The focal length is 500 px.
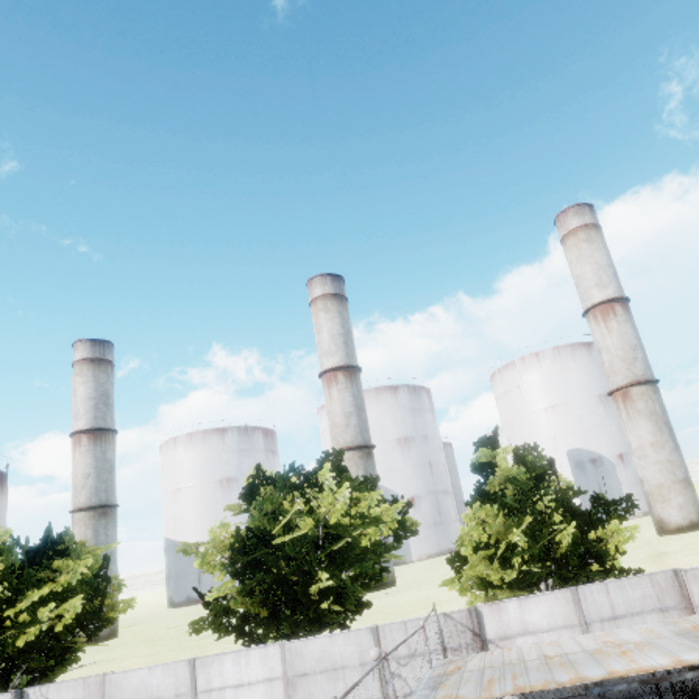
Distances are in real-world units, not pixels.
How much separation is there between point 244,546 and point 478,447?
964cm

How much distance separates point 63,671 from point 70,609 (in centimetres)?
211

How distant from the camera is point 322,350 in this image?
68577 mm

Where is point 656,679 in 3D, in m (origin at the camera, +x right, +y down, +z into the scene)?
(5.25, 5.63, 7.74)

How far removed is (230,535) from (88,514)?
6178cm

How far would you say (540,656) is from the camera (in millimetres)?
10197

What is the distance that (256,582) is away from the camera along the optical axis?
661 inches

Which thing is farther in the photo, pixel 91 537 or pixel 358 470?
pixel 91 537

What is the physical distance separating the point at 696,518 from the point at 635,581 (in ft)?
159

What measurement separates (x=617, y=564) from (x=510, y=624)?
4062mm

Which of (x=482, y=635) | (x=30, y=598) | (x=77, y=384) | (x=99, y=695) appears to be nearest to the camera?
(x=482, y=635)

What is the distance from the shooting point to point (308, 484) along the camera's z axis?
18.6 metres

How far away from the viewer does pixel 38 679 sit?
1918 centimetres

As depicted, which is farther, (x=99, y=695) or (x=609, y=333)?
(x=609, y=333)

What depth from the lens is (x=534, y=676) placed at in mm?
8695

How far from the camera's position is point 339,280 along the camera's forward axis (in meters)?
72.3

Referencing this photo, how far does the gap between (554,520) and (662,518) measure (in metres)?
47.4

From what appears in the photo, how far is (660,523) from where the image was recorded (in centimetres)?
5115

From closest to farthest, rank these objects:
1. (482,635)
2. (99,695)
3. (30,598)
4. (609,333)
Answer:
(482,635) → (99,695) → (30,598) → (609,333)

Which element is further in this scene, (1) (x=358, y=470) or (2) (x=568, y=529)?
(1) (x=358, y=470)

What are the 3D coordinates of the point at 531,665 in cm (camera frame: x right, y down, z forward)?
(375, 645, 956)

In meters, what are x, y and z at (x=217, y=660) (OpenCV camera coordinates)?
(-3.89, 9.44, 15.28)

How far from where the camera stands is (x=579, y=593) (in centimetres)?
1314
